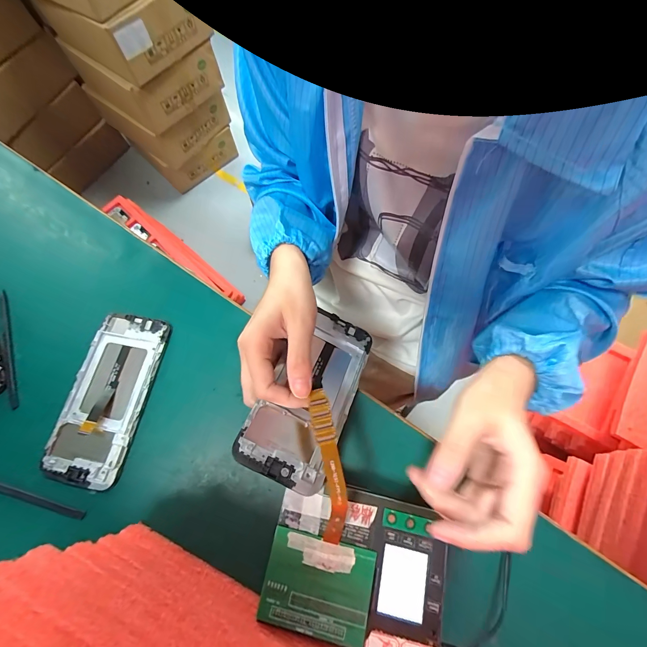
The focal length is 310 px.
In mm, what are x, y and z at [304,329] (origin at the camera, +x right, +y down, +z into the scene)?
(-15, 4, 247)

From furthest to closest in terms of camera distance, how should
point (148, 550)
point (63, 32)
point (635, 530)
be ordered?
point (63, 32) → point (635, 530) → point (148, 550)

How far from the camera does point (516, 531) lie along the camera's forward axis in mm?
166

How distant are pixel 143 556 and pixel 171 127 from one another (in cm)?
126.8

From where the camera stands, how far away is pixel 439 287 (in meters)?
0.308

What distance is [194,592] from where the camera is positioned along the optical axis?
215 mm

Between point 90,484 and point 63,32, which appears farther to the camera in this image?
point 63,32

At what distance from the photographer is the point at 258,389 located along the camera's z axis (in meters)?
0.241

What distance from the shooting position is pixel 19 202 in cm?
39.2

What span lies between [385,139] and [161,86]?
1.054 metres

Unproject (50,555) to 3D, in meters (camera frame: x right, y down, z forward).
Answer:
(-0.166, 0.141, 0.188)

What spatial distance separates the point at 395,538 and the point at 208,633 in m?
0.132

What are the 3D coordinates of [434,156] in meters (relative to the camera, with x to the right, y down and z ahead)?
(0.087, -0.130, 0.241)

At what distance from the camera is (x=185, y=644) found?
0.557ft

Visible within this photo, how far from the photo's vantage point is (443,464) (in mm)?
195

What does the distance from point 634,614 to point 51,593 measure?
495 mm

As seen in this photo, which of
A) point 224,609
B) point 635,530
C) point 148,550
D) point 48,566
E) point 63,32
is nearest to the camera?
point 48,566

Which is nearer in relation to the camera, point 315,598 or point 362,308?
point 315,598

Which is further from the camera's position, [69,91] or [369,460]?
[69,91]

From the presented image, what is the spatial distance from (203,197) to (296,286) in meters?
1.584

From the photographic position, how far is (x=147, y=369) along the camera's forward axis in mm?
303

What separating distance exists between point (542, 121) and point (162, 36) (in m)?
1.152

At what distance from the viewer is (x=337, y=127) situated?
9.81 inches
